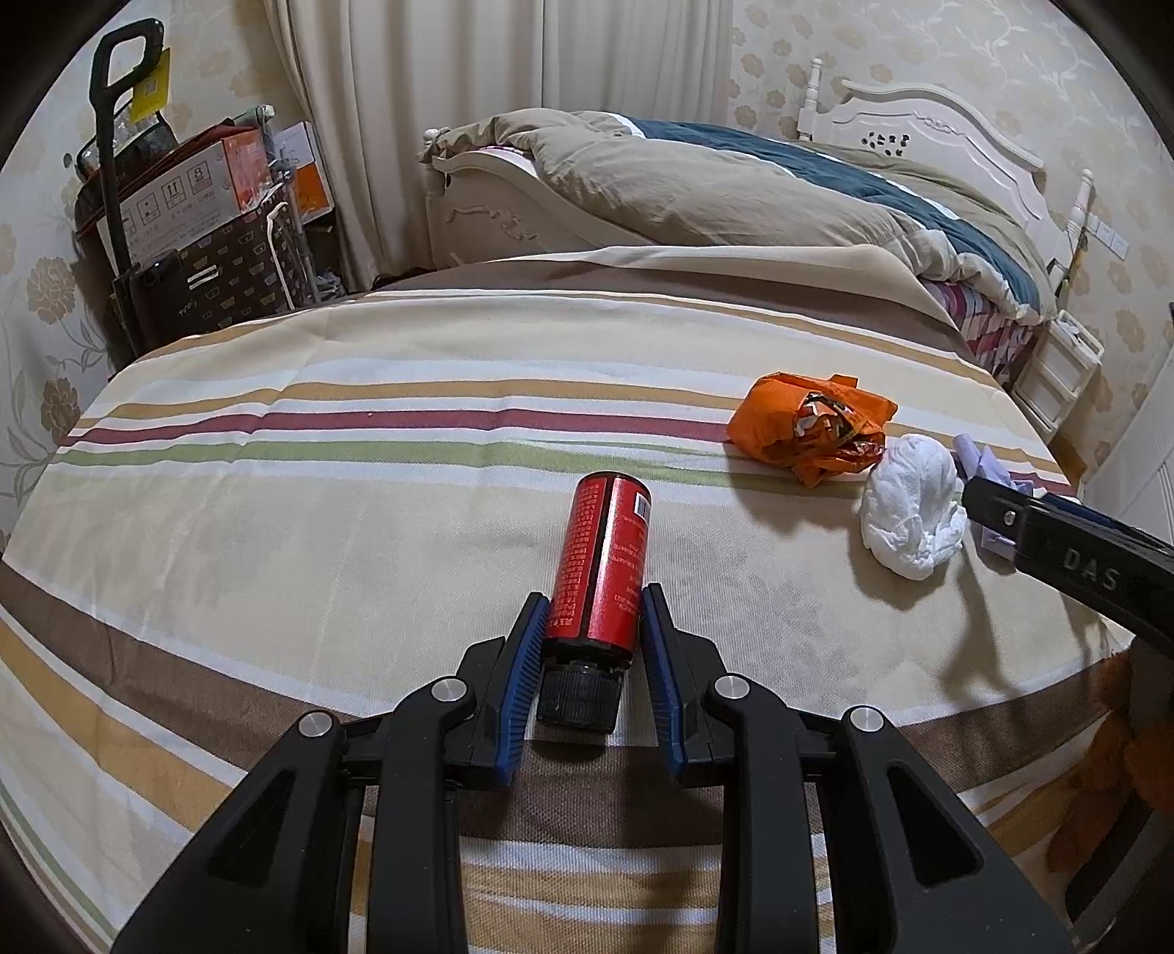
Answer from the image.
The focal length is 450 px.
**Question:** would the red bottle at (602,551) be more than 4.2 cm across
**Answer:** No

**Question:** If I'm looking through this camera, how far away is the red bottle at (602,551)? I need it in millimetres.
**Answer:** 114 mm

